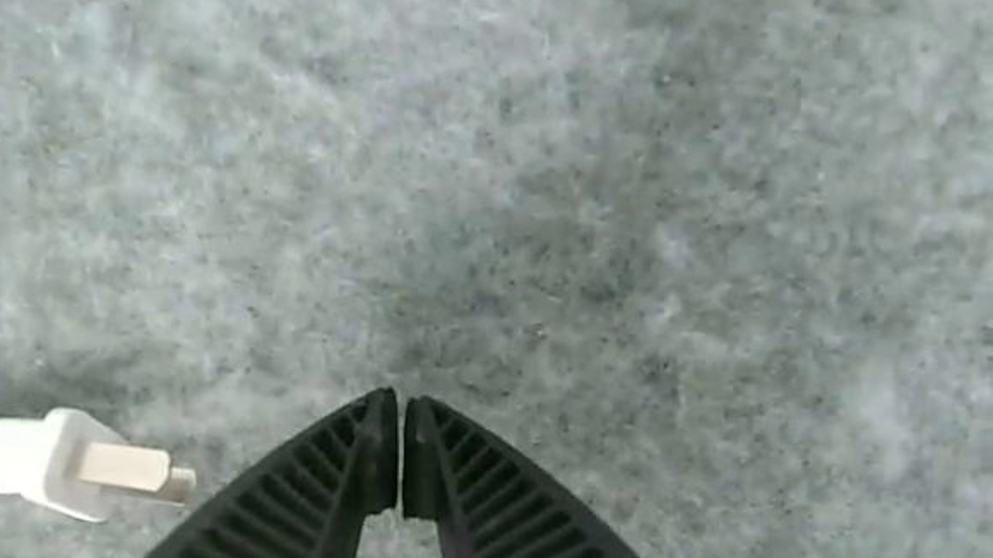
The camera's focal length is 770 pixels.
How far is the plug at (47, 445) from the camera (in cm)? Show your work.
Real size: about 1.5 cm
Edge pixels: (33, 502), (57, 407)
Apparent size = sqrt((57 - 33)^2 + (502 - 407)^2) = 98 px
Depth = focal length * real size / apparent size = 770 * 1.5 / 98 = 11.8 cm
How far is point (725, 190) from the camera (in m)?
0.138
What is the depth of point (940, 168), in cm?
13.9
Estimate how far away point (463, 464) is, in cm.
11.4
